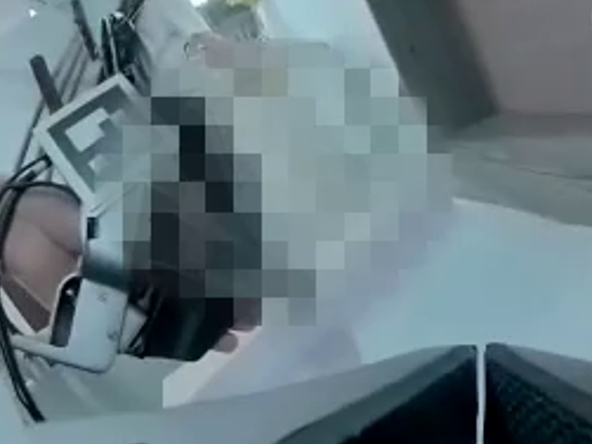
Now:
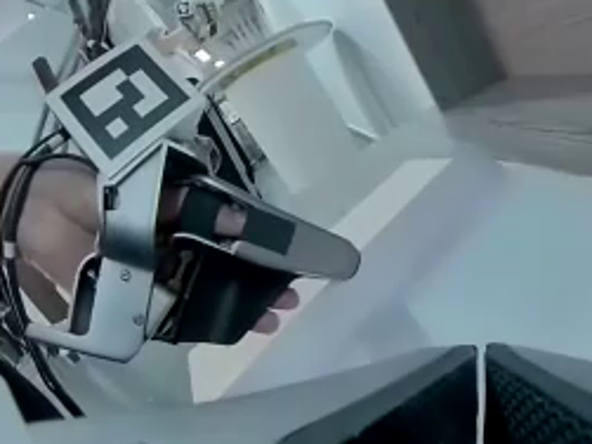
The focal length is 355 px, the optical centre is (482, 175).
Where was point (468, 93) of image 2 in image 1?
[459, 125]
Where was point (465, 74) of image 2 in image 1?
[457, 106]
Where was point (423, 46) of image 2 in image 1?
[416, 77]
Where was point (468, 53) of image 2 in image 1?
[460, 85]
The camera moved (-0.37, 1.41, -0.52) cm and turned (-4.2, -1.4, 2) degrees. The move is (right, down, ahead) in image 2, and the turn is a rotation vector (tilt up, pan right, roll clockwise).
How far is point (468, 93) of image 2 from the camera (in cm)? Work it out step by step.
Same point in image 1: (459, 125)
Lens distortion: small
With the camera's turn undone = (459, 125) rotated by (4.2, 1.4, -2) degrees = (465, 99)
Parallax in y = 99 - 93 = 6 px, too small to triangulate
Depth ~ 62.0 cm
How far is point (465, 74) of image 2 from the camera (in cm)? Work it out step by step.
Same point in image 1: (457, 106)
Lens distortion: small
With the camera's turn undone = (457, 106) rotated by (4.2, 1.4, -2) degrees = (462, 79)
Parallax in y = 79 - 74 = 5 px, too small to triangulate
Depth ~ 61.1 cm
